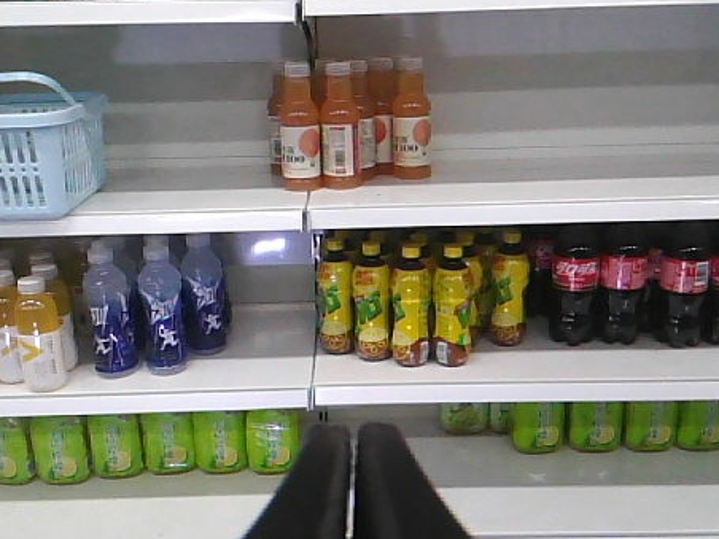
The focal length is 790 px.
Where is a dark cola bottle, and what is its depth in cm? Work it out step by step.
Pixel: (575, 250)
Endpoints: (552, 283), (597, 286)
Size in pixels = √((597 − 552)² + (286 − 283)²) = 45 px
Real size ≈ 7.3 cm
Distance from the camera = focal length × real size ÷ size in pixels = 790 × 7.3 ÷ 45 = 128.2 cm
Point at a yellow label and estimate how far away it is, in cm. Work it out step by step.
Pixel: (452, 294)
Endpoints: (451, 341), (455, 270)
Size in pixels = √((455 − 451)² + (341 − 270)²) = 71 px
Real size ≈ 11.9 cm
Distance from the camera = focal length × real size ÷ size in pixels = 790 × 11.9 ÷ 71 = 132.4 cm
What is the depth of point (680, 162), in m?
1.378
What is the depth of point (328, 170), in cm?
126.1
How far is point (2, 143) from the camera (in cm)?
108.3
